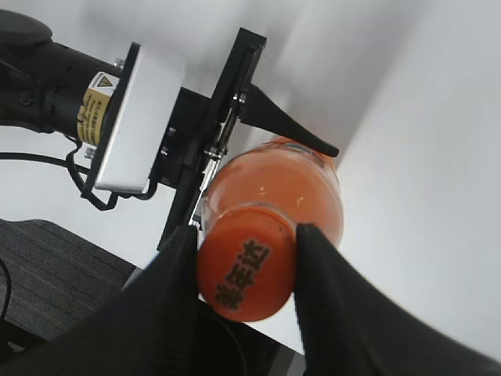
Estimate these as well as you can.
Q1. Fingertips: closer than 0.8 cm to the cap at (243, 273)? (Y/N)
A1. N.

